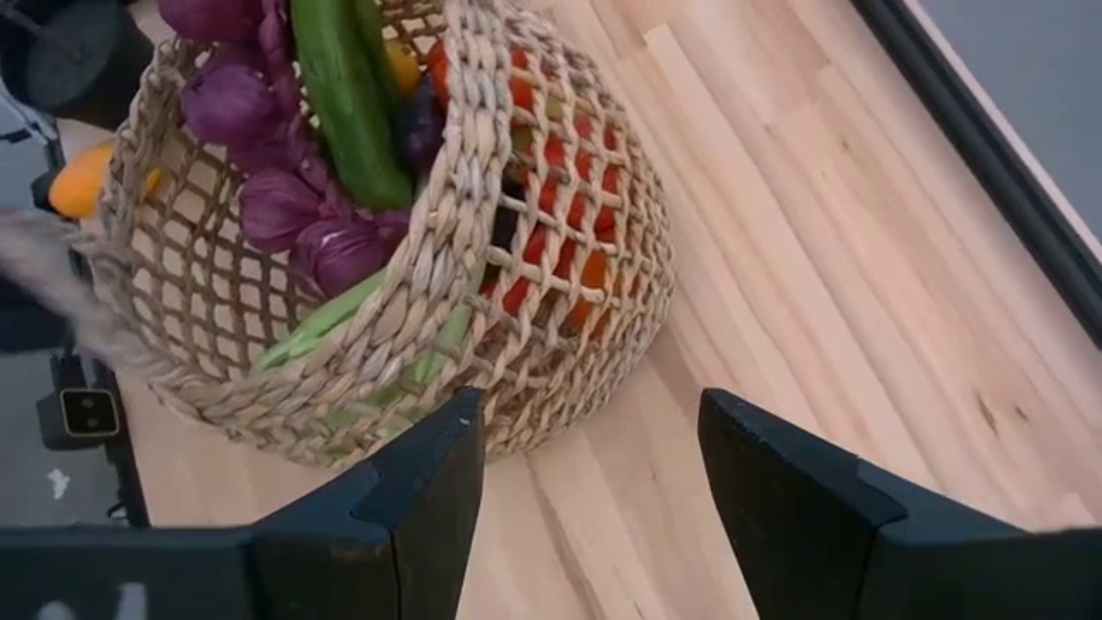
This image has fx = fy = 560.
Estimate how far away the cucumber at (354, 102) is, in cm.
33.1
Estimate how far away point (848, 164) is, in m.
0.427
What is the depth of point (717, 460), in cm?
9.7
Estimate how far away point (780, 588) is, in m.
0.078
